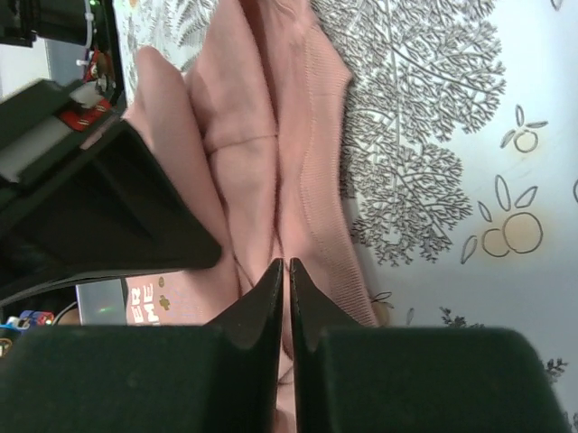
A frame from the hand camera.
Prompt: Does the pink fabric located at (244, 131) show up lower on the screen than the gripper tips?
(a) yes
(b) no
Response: b

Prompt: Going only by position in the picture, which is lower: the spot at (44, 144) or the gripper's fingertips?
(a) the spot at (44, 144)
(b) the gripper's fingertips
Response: b

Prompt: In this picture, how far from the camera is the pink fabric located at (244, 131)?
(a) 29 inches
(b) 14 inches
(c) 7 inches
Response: c

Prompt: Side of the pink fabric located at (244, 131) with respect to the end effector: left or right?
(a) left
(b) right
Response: a

